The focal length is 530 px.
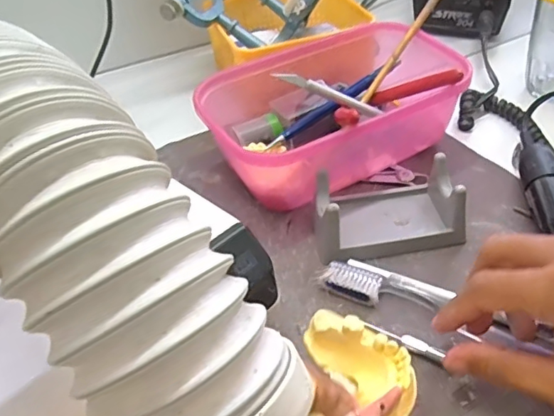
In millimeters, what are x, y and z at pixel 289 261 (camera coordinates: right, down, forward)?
(8, 34, 345)

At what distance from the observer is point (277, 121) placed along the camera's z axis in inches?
16.17

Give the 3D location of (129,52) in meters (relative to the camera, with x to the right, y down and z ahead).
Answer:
(-0.159, -0.169, 0.602)

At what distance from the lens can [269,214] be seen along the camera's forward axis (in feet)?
1.241

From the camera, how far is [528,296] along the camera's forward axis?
21.5cm

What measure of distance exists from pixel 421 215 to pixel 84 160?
0.257 metres

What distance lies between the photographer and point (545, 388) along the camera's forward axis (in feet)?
0.727

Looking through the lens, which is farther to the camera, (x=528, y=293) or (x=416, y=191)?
(x=416, y=191)

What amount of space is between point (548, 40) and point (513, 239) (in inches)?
11.65

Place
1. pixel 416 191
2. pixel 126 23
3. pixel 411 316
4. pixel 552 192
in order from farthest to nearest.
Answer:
pixel 126 23 > pixel 416 191 > pixel 552 192 > pixel 411 316

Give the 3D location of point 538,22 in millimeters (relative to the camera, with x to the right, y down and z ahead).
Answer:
(232, -165, 452)

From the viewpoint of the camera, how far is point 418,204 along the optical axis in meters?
0.365

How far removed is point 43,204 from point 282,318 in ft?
0.627

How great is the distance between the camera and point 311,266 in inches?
13.30

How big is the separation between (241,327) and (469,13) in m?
0.518

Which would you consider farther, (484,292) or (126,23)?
(126,23)

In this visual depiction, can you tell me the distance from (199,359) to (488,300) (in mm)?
145

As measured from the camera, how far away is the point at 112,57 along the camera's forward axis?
0.598m

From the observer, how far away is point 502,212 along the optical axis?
36.4cm

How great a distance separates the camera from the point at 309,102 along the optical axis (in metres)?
0.421

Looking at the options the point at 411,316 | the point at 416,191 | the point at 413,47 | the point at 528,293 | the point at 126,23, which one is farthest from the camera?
the point at 126,23

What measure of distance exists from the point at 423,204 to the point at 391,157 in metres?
0.058

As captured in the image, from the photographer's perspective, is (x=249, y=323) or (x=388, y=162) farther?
(x=388, y=162)
